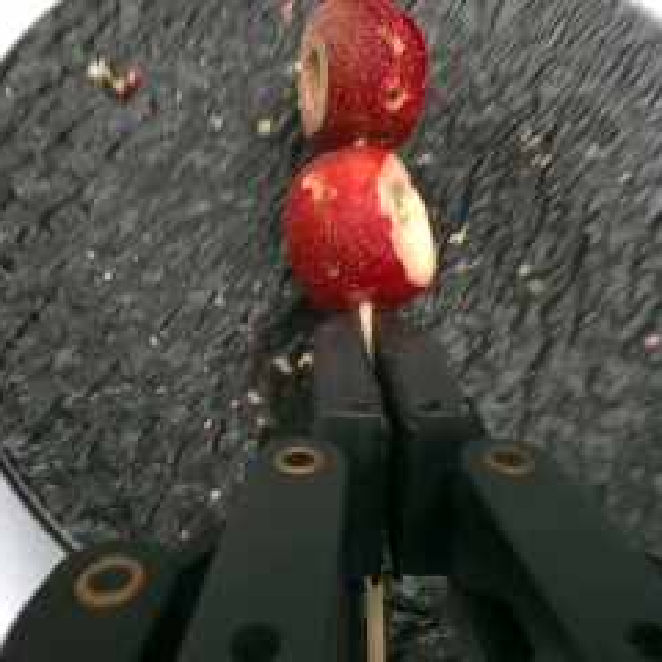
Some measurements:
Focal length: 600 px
- Which way, up or down in the image, would the skewer stick @ (373, 586) have to slide to end up at the fruit @ (357, 238)?
- Up
- Does the width of the fruit @ (357, 238) fall short of 1 cm? (Y/N)
- N
